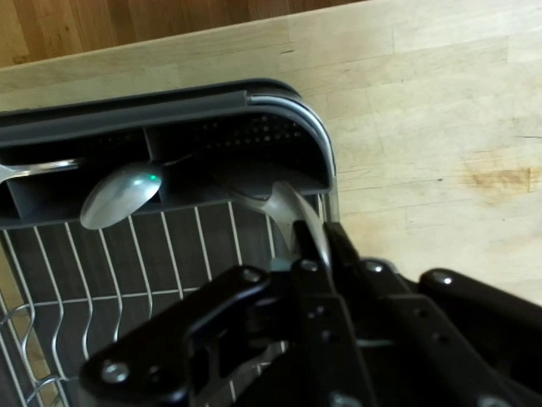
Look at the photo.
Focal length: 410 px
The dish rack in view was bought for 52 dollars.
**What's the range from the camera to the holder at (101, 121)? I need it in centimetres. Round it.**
23

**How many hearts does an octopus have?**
An octopus has three hearts.

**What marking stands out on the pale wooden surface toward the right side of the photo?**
There is a brownish stain on the pale wood.

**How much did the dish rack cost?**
The dish rack cost 52 dollars.

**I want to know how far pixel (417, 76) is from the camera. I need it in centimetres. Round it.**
37

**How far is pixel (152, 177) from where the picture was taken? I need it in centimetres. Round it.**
24

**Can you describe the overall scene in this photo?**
A black robotic gripper reaches over a dish rack that has a dark utensil caddy along one side. Metal cutlery, including a spoon, rests in the caddy. The rack sits on a light wooden surface, with darker wood visible at the top left.

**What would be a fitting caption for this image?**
A gripper reaches for cutlery at the edge of a dish rack.

